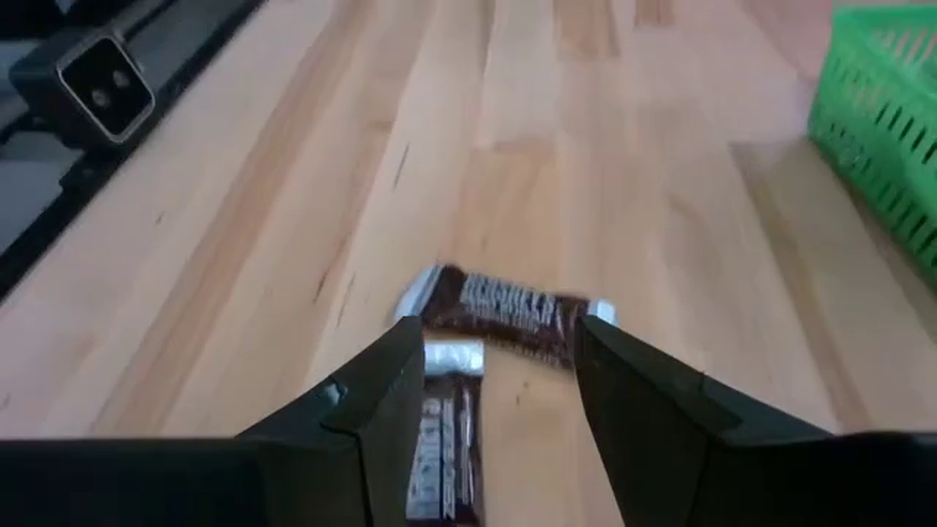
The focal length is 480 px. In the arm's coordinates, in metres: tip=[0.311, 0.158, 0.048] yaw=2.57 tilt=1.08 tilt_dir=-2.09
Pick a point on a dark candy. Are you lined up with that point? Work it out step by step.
Dark candy: at (441, 441)
Going straight down, the gripper lands at: (515, 438)
Gap right in the picture ≈ -0.023 m
Gap up in the picture ≈ -0.004 m
Picture right, in the arm's axes = (cos(yaw), sin(yaw)) = (cos(2.57), sin(2.57)) = (-0.841, 0.541)
Picture up, in the arm's axes = (-sin(yaw), cos(yaw)) = (-0.541, -0.841)
Move = gap right × picture right + gap up × picture up = -0.023 × (-0.841, 0.541) + (-0.004) × (-0.541, -0.841) = (0.022, -0.009) m
New position = tip + move = (0.311, 0.158) + (0.022, -0.009) = (0.333, 0.149) m
Length of the move = √(0.022² + (-0.009)²) = 0.024 m
Lined up (within 0.02 m)? 0.024 ≥ 0.02, so no
